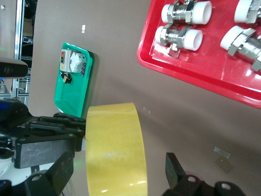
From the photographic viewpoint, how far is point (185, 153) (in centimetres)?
38.2

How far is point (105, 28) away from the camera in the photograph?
0.581 meters

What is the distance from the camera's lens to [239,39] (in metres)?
0.263

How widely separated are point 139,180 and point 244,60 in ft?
0.952

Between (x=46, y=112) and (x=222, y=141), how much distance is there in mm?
1012

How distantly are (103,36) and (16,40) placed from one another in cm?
151.2

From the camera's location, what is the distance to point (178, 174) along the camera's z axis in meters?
0.114

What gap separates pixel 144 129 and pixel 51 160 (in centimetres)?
30.6

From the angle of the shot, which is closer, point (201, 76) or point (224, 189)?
point (224, 189)

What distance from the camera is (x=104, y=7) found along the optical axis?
0.584 meters

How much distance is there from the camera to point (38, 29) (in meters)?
1.093

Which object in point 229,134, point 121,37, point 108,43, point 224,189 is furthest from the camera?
point 108,43

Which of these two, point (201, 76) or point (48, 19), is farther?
point (48, 19)

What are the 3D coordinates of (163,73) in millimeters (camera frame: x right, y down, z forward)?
(79, -64, 398)

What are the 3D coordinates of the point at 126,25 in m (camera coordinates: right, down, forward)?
(-0.017, -0.237, 0.509)

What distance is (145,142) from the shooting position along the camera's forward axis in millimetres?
464

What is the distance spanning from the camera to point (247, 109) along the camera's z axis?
0.295 m

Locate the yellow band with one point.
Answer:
[114, 149]
